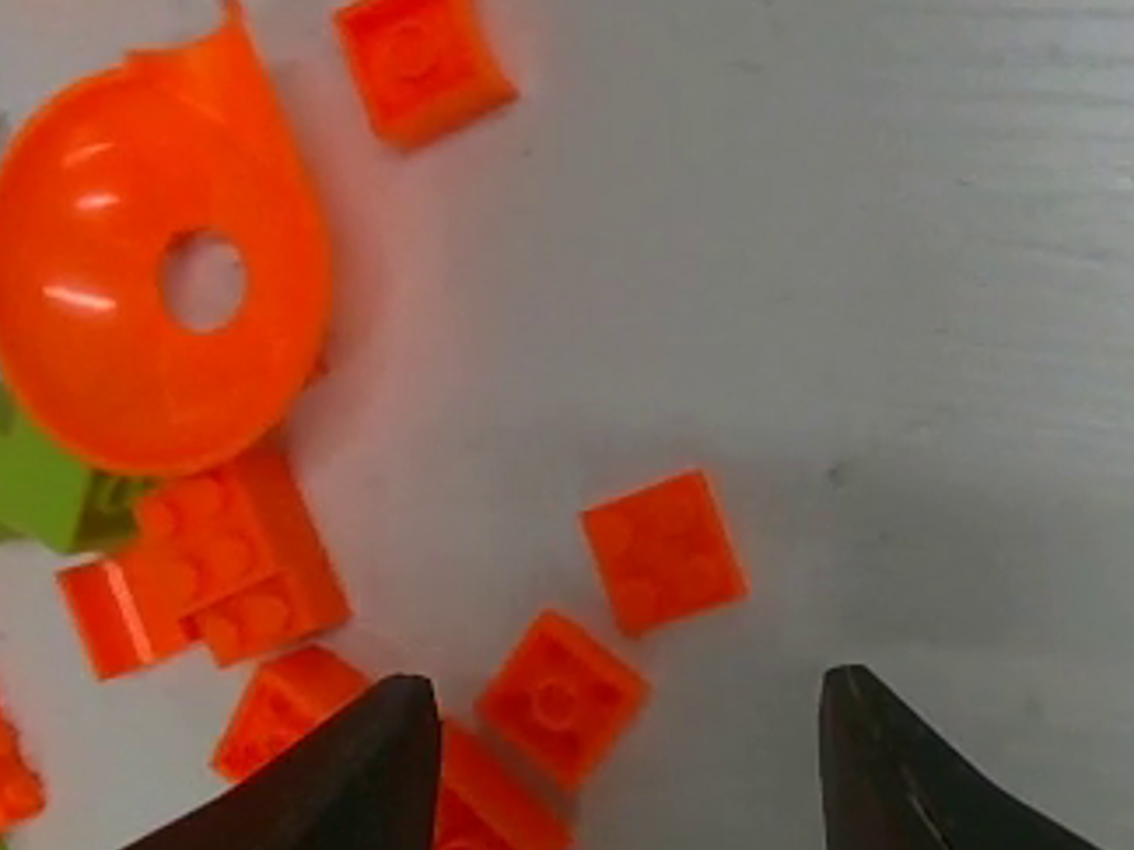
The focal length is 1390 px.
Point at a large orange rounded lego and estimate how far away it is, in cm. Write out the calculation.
Pixel: (159, 152)
Edges: (76, 84), (230, 455)
Size in the image = √((230 - 76)² + (455 - 84)²) = 402 px
True size ≈ 4.7 cm
Distance = focal length × true size / size in the image = 1390 × 4.7 / 402 = 16.3 cm
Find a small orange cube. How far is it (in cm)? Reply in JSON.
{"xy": [425, 64], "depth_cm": 15.7}
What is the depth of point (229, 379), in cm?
16.3
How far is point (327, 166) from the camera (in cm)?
17.2
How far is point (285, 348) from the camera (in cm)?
15.9
